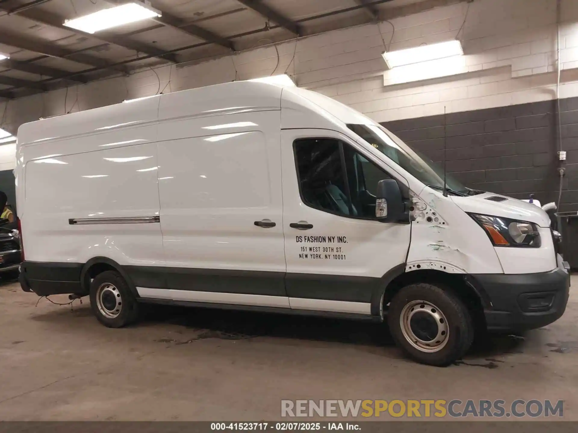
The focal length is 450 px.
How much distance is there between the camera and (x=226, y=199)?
4.21 m

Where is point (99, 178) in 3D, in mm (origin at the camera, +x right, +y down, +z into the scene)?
(-2094, -420, 4938)

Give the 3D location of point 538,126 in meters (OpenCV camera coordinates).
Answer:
(3.97, -1.44, 7.11)

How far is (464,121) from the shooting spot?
24.8 ft

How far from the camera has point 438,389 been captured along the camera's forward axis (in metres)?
3.25

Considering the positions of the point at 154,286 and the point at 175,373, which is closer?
the point at 175,373

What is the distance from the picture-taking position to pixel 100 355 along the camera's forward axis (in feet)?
14.2

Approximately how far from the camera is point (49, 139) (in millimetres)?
5273

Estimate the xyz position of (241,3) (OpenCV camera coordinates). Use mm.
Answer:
(-789, -3549, 7445)

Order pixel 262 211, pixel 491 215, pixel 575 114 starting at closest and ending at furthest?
1. pixel 491 215
2. pixel 262 211
3. pixel 575 114

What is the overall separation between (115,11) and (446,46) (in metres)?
5.17

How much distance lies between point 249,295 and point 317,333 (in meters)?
0.90

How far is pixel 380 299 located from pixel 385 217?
718 mm

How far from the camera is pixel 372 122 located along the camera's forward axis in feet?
14.5

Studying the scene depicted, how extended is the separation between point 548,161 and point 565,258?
1556 mm

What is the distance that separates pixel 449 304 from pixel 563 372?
1019 mm

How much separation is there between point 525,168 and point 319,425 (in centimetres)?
608

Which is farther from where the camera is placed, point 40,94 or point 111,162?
point 40,94

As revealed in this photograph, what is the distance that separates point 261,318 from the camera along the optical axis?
5.23 metres

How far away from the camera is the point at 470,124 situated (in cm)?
753

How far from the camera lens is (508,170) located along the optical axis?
7.38m

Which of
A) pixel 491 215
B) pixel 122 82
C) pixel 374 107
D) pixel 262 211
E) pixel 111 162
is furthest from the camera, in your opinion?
pixel 122 82

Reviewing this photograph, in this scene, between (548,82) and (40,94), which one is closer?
(548,82)
